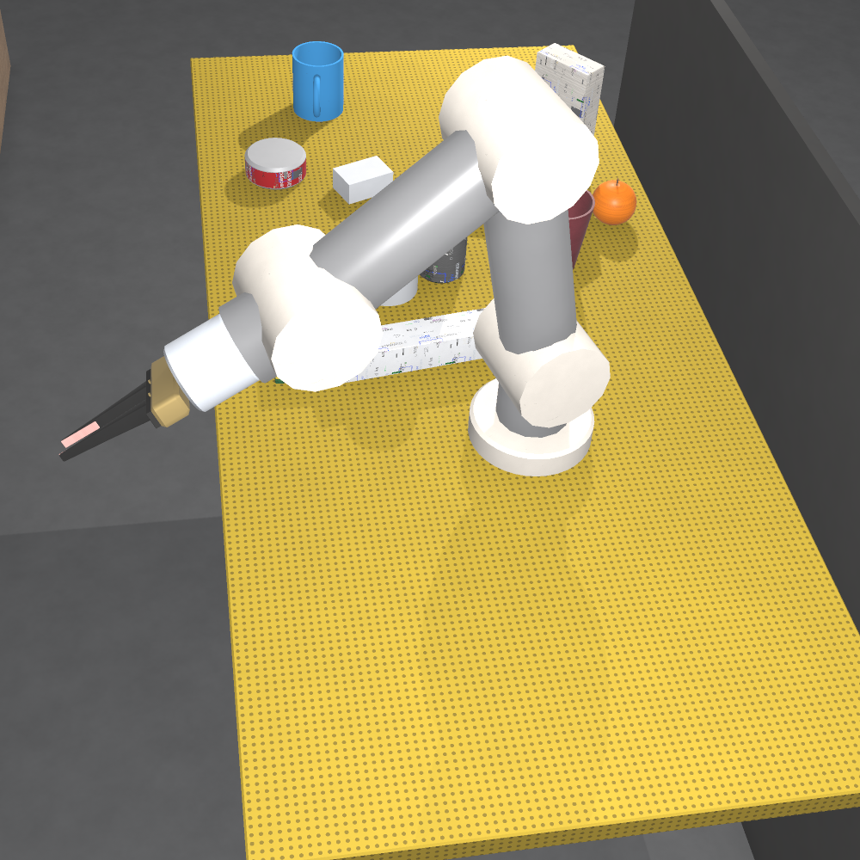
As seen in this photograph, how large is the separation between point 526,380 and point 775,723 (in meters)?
0.414

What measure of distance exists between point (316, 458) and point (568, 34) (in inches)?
100.13

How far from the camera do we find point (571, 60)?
1806 millimetres

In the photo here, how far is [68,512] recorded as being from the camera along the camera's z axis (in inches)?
91.98

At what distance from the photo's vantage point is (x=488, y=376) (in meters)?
1.585

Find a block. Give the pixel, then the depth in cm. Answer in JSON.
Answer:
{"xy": [361, 179], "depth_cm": 181.4}

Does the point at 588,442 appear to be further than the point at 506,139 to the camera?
Yes

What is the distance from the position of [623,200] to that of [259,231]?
49.0cm

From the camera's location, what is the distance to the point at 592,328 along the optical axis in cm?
166.0

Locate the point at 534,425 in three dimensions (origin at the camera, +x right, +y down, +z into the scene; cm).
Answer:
(11.1, -0.5, 141.6)

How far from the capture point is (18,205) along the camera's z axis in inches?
117.43

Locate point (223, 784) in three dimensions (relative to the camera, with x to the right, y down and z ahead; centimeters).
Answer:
(-30.7, 52.7, 197.0)

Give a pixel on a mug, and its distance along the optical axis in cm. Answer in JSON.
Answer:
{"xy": [317, 81], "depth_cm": 190.5}

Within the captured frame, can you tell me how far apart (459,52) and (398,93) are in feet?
0.552

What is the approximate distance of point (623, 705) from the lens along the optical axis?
1.259 metres

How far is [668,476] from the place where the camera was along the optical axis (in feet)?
4.855

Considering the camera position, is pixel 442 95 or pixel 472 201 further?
pixel 442 95

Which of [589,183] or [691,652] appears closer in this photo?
[589,183]

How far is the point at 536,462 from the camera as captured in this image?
144.9 centimetres
